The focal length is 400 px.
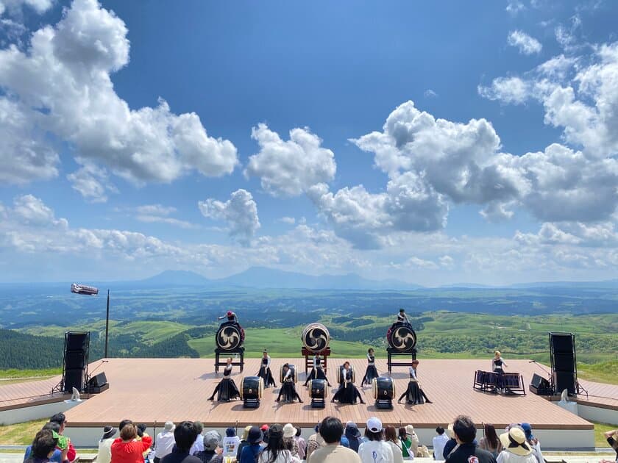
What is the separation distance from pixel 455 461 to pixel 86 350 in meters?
17.3

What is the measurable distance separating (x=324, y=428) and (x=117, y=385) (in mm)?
17993

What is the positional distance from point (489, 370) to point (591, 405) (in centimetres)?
692

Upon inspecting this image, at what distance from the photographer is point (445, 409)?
1548 cm

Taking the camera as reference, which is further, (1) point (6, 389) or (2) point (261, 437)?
(1) point (6, 389)

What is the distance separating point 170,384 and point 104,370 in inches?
228

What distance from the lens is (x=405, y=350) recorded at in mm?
20781

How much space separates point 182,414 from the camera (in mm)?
14875

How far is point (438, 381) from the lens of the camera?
20.2 meters

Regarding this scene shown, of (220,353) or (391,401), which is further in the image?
(220,353)

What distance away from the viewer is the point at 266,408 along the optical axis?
1570cm

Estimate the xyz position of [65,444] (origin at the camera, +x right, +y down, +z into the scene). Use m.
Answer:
(-4.29, 3.75, 7.03)

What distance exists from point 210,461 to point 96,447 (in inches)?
398

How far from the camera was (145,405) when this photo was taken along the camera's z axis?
635 inches

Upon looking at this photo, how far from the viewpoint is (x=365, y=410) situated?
51.1 feet

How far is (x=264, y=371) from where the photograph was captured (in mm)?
18797

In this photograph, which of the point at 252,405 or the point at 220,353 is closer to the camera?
the point at 252,405

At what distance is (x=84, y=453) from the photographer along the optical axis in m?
12.8

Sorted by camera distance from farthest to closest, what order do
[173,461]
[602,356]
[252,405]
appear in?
[602,356] → [252,405] → [173,461]

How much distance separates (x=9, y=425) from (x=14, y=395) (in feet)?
6.37

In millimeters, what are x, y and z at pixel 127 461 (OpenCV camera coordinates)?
(-2699, 3433, 5945)

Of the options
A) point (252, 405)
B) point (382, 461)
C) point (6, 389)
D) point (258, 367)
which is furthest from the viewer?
point (258, 367)

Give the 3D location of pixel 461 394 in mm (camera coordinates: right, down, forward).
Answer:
(6825, 7286, 17859)
